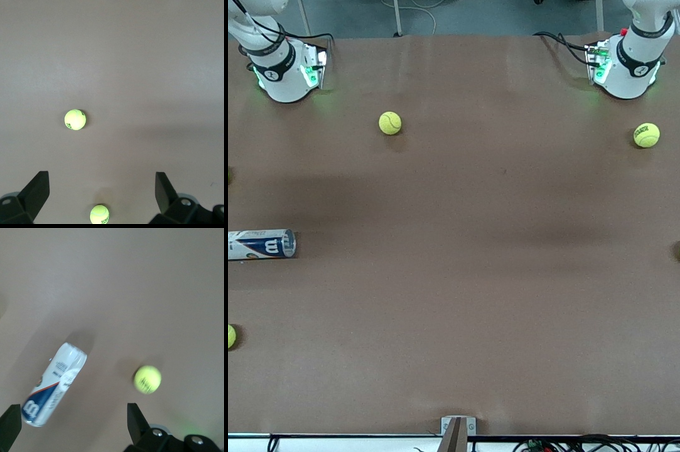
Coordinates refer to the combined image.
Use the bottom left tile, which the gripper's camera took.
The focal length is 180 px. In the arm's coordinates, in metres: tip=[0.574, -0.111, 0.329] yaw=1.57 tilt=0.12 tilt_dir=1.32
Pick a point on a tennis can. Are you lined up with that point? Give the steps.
Tennis can: at (54, 386)
Going straight down, the gripper lands at: (66, 349)
Offset right in the image ≈ -0.032 m
Offset up in the image ≈ -0.088 m
Image right, in the arm's axes = (cos(yaw), sin(yaw)) = (cos(1.57), sin(1.57)) = (0.001, 1.000)
Image up, in the arm's axes = (-sin(yaw), cos(yaw)) = (-1.000, 0.001)
Move = offset right × image right + offset up × image up = -0.032 × (0.001, 1.000) + (-0.088) × (-1.000, 0.001) = (0.088, -0.032) m
New position = tip + move = (0.574, -0.111) + (0.088, -0.032) = (0.662, -0.143) m
Length of the move = √(0.088² + (-0.032)²) = 0.094 m
Lined up (within 0.02 m)? 0.094 ≥ 0.02, so no
